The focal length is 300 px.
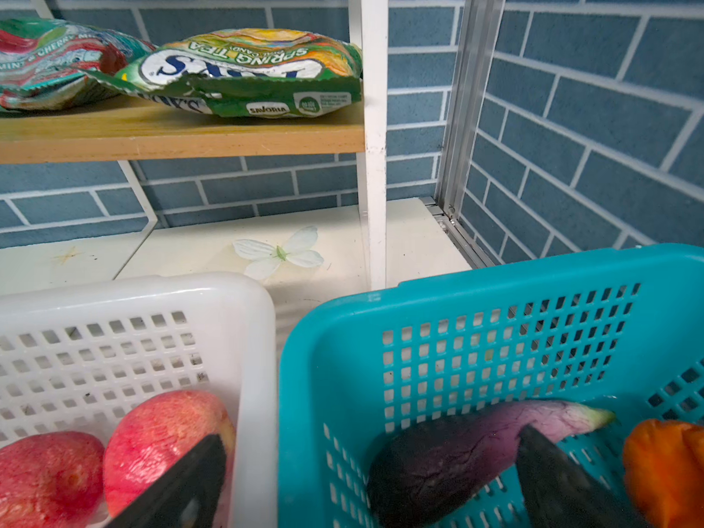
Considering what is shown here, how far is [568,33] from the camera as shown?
0.878 feet

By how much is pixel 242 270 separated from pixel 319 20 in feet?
0.913

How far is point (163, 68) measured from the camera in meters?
0.165

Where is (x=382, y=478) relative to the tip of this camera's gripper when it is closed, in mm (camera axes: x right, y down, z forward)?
(13, 53, 61)

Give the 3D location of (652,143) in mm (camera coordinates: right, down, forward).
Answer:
(221, -83, 212)

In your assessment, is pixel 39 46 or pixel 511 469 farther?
pixel 39 46

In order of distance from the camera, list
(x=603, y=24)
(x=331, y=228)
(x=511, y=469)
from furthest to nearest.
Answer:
(x=331, y=228)
(x=603, y=24)
(x=511, y=469)

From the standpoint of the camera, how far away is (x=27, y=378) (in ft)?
0.563

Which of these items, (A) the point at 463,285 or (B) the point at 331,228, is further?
(B) the point at 331,228

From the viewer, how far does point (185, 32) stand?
1.090 ft

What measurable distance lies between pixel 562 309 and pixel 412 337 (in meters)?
0.099

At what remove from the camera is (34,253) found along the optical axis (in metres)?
0.382

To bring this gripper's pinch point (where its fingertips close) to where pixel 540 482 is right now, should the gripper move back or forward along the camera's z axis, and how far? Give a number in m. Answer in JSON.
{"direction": "back", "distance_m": 0.022}

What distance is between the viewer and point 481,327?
0.166 metres

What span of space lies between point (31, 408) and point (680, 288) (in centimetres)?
40.6

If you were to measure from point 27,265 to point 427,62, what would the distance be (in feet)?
1.761

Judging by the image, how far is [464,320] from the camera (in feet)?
0.550

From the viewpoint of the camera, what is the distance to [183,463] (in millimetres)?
81

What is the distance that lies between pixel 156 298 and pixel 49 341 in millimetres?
63

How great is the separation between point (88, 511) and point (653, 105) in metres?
0.419

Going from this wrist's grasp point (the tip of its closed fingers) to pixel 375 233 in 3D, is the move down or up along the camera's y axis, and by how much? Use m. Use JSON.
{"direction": "up", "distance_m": 0.073}

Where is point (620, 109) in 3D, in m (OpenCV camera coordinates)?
(0.213, -0.114, 0.230)

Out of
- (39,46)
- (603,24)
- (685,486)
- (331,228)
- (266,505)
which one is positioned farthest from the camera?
(331,228)

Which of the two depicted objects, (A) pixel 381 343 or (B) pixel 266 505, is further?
(A) pixel 381 343

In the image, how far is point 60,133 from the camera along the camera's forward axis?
174 millimetres

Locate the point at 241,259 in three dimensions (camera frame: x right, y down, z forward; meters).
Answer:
(-0.130, -0.003, 0.359)

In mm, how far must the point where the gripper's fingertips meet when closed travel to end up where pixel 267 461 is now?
33
